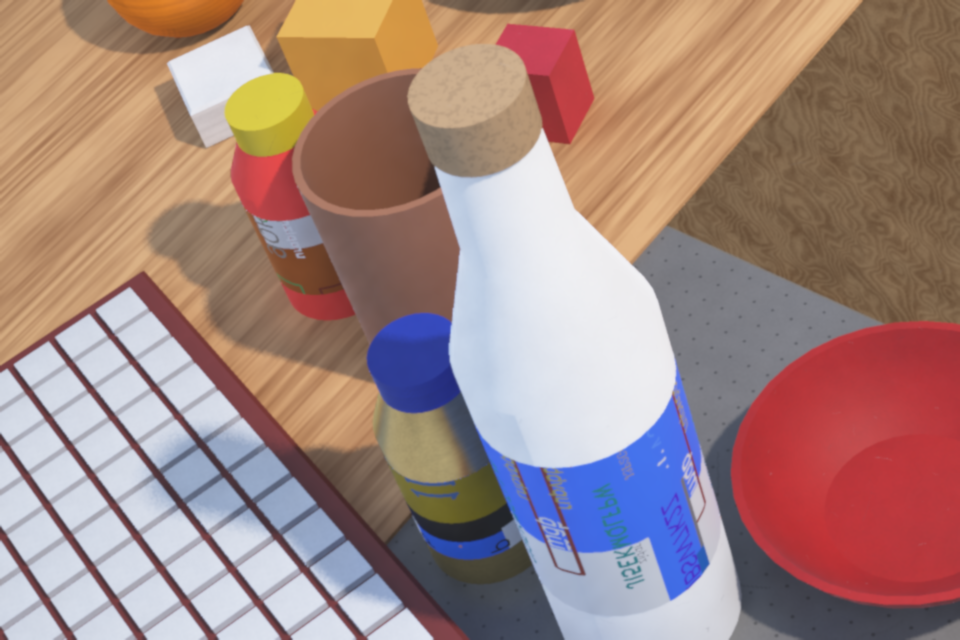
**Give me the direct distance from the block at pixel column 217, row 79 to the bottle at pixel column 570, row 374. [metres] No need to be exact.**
It comes to 0.38 meters.

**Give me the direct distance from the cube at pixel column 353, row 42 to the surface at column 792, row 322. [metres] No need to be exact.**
It comes to 0.22 meters.

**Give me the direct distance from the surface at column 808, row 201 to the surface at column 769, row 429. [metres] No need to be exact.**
It comes to 0.75 meters.

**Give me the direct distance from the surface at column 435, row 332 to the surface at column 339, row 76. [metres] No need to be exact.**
It comes to 0.24 meters.

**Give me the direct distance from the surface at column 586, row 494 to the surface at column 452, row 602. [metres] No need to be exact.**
It comes to 0.13 meters.

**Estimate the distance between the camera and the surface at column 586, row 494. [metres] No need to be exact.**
The surface at column 586, row 494 sits about 0.57 meters away.

